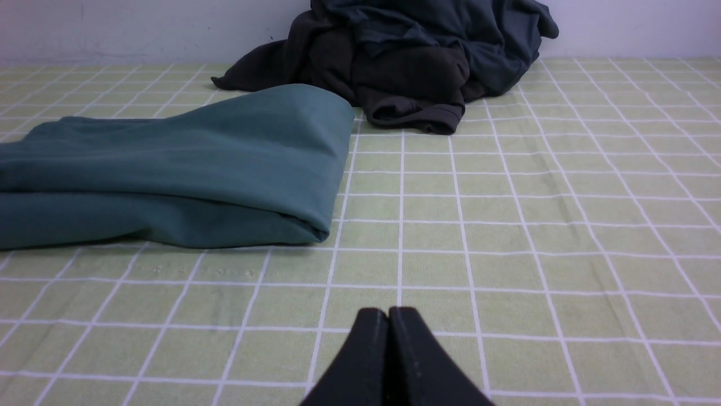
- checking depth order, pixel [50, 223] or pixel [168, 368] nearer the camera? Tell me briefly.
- It looks like pixel [168, 368] is nearer.
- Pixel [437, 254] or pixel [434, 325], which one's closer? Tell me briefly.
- Pixel [434, 325] sits closer.
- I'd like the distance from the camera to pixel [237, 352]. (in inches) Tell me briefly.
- It's roughly 12 inches from the lens.
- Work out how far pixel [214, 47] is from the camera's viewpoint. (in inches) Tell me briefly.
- Pixel [214, 47] sits about 30 inches away.
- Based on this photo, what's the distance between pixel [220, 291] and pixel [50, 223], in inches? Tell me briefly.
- roughly 6 inches
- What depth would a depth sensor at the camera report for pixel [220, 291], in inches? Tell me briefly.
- It's roughly 13 inches from the lens.
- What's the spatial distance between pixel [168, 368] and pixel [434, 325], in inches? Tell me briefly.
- 6 inches or so.
